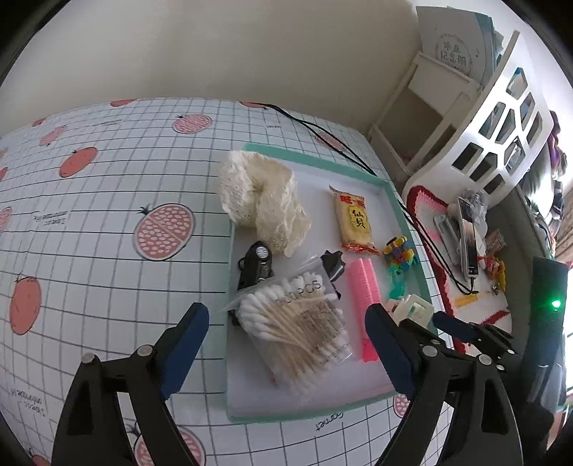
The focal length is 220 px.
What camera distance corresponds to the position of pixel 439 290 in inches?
11.09

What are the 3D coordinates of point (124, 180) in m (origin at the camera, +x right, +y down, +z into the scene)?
(-0.199, -0.082, 0.209)

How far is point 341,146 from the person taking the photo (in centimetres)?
39.3

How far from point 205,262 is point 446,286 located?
0.36 meters

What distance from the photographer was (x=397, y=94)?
426mm

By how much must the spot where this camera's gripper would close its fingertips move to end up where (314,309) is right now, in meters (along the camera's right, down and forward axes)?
(0.020, 0.008, 0.013)

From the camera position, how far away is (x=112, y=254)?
16.6cm

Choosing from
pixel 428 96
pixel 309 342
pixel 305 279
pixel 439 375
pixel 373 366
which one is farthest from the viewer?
pixel 428 96

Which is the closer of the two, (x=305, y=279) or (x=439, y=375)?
(x=439, y=375)

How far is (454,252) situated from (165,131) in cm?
57.9

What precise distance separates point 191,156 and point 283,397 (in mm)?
298

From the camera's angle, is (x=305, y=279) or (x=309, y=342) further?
(x=305, y=279)

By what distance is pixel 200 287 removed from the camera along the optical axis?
18.3 cm

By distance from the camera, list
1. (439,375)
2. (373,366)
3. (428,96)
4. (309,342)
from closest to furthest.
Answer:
(439,375)
(309,342)
(373,366)
(428,96)

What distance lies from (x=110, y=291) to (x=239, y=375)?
0.450 ft

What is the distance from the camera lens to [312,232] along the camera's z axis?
249mm

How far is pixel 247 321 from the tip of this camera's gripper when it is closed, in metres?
0.03

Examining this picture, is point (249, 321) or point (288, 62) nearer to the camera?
point (249, 321)

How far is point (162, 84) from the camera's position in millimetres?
352

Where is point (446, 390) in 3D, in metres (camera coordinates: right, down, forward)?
(0.052, 0.047, 0.046)

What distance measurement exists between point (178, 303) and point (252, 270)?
7.2 centimetres

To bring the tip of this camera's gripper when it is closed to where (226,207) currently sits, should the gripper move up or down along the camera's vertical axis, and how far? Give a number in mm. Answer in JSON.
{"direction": "up", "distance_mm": 68}

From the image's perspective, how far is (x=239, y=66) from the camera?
366 millimetres

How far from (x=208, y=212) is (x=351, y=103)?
0.50 metres

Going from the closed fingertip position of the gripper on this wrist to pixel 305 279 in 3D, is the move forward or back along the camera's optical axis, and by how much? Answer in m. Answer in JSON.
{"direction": "forward", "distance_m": 0.029}

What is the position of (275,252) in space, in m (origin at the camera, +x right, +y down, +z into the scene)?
(-0.009, 0.005, 0.198)

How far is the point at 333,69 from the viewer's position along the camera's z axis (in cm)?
39.1
